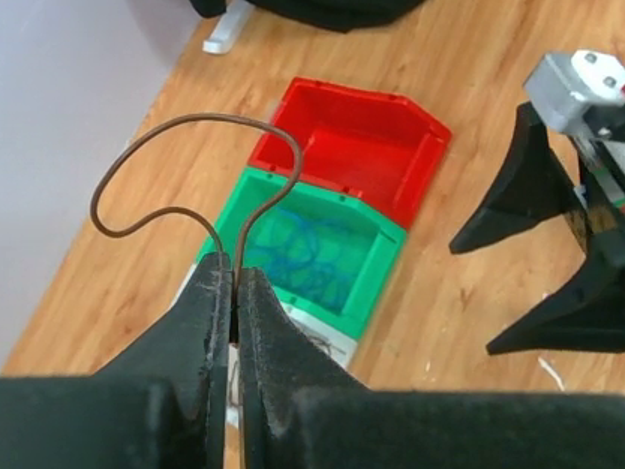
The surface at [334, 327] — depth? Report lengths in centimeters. It's roughly 62.6 centimeters from the lens.
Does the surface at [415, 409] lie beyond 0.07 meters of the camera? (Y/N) N
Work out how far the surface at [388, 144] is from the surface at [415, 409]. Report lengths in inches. I get 28.5 inches.
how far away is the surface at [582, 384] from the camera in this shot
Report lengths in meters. I'd estimate 0.593 meters.
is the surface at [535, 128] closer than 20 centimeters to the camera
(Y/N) N
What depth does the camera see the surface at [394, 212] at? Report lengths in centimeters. Roughly 66.5 centimeters.
